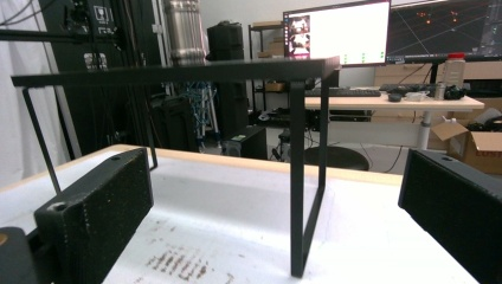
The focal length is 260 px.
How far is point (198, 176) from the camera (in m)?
0.512
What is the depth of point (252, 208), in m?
0.393
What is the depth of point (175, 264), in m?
0.295
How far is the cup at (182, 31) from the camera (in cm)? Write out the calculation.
Physical size: about 3.6 cm
Edges: (168, 33), (201, 29)
Size in the image = sqrt((201 - 168)^2 + (33 - 29)^2) = 33 px
Distance from the camera = focal length * physical size / size in the image = 260 * 3.6 / 33 = 28.4 cm
